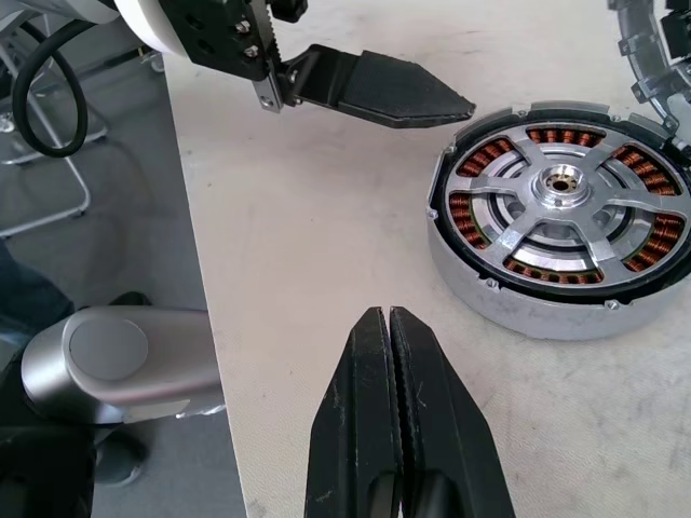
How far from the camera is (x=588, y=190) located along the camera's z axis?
0.15 metres

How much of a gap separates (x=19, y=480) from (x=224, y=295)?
215mm

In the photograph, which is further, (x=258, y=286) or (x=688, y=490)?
(x=258, y=286)

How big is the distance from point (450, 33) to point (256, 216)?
0.560 ft

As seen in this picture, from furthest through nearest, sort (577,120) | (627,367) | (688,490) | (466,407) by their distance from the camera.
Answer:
1. (577,120)
2. (627,367)
3. (688,490)
4. (466,407)

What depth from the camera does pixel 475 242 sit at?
0.482 ft

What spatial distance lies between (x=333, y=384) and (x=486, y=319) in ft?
0.31

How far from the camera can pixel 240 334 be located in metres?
0.17

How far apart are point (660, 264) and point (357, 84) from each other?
0.12 metres

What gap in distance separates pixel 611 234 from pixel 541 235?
22mm

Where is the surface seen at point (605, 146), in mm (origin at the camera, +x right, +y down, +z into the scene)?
(99, -42, 156)

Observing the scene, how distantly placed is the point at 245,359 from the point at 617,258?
133 millimetres

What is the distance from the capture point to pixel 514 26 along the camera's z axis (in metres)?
0.25

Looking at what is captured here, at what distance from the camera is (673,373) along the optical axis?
133 millimetres

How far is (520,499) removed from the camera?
0.12 m

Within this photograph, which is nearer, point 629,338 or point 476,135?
point 629,338

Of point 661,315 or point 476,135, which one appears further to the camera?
point 476,135

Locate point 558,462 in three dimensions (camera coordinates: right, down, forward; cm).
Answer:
(6.6, 6.1, 12.5)

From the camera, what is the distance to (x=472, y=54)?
24.1cm

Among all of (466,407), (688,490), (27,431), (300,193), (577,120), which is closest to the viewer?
(466,407)

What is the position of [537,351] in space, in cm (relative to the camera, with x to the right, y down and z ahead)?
(6.7, 3.2, 14.3)

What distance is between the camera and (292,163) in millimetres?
216

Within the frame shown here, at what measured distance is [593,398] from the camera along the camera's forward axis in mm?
133
